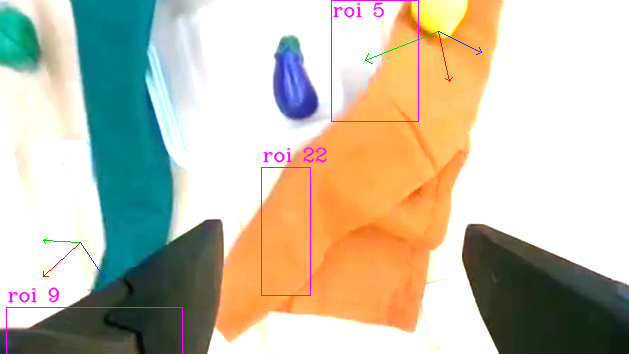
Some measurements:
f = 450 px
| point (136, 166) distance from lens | 0.350 m |
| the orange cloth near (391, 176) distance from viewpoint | 0.343 m |
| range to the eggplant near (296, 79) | 0.365 m |
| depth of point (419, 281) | 0.380 m |
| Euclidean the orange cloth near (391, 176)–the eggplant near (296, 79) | 0.110 m |
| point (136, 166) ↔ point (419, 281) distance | 0.250 m |
